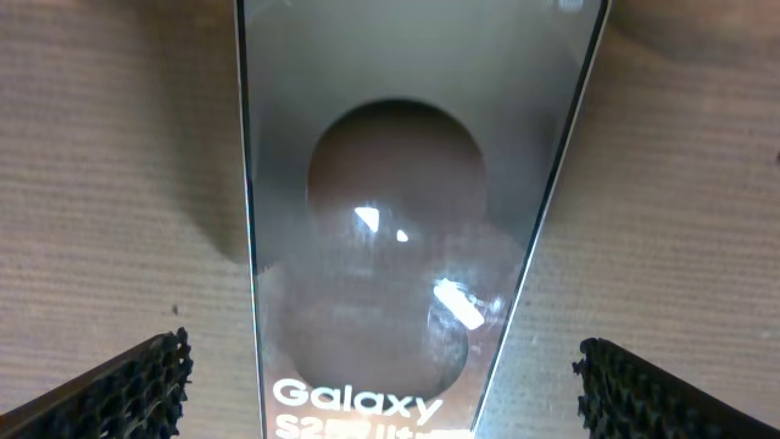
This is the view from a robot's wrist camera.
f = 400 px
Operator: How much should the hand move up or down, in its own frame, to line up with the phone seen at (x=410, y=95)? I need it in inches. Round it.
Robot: Up 2 in
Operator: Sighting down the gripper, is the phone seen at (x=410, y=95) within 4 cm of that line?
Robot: Nope
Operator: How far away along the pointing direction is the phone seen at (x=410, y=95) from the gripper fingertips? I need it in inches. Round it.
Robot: ~1 in
